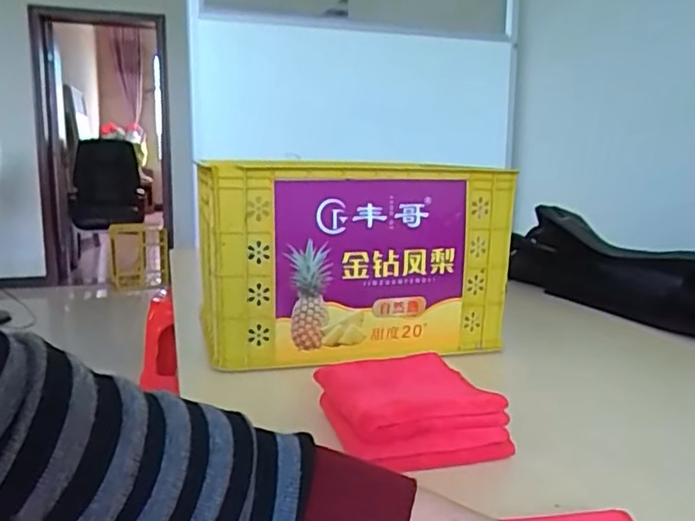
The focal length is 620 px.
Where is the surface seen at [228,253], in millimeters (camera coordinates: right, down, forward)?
(-164, -9, 847)

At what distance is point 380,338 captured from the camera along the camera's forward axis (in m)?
0.93

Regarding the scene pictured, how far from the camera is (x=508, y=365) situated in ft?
3.29

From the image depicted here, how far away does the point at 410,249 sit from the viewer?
90.7cm

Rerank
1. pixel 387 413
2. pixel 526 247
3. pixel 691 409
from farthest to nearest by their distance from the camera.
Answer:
pixel 526 247 → pixel 691 409 → pixel 387 413

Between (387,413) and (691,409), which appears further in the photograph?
(691,409)

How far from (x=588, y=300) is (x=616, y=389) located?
52.7 cm

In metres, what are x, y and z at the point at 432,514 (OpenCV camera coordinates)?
(0.038, 0.113, 0.275)

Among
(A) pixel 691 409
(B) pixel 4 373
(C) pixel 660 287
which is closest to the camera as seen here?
(B) pixel 4 373

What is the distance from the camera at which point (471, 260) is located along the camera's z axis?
3.115 ft

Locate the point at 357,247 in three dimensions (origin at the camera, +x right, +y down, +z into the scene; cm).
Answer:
(1.5, -1.9, 88.6)

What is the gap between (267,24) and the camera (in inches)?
83.88

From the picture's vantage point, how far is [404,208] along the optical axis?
892 mm

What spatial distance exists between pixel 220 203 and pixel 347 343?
0.28 m

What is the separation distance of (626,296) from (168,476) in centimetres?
121.2

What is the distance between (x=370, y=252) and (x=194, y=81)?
1.67 meters

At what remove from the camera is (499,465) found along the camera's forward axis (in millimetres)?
635

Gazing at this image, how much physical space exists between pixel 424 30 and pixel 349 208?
61.36 inches

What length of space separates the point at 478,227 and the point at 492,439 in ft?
1.34

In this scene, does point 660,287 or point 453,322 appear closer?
point 453,322

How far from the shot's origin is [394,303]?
917 mm

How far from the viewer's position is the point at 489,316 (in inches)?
39.55

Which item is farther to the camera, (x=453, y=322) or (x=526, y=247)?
(x=526, y=247)
